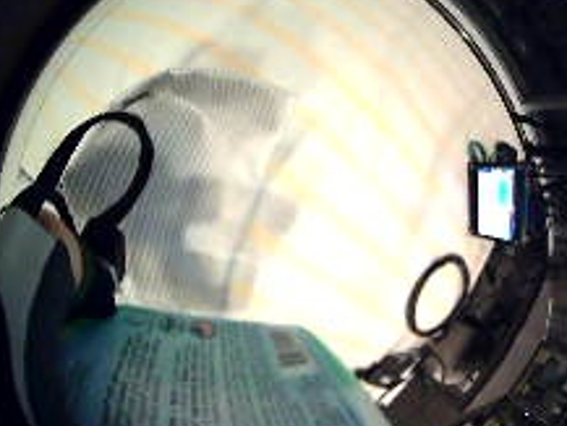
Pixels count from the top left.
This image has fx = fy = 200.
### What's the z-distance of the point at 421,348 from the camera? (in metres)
Maybe 0.256 meters.

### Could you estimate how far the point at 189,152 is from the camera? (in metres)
Looks like 0.173 meters.

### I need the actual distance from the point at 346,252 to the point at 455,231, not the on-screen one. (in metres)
Estimated: 0.204 meters.

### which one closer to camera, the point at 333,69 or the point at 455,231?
Closer: the point at 333,69

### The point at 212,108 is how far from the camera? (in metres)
Approximately 0.169 meters.

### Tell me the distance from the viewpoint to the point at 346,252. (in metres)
About 0.220 meters.

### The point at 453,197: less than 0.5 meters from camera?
yes

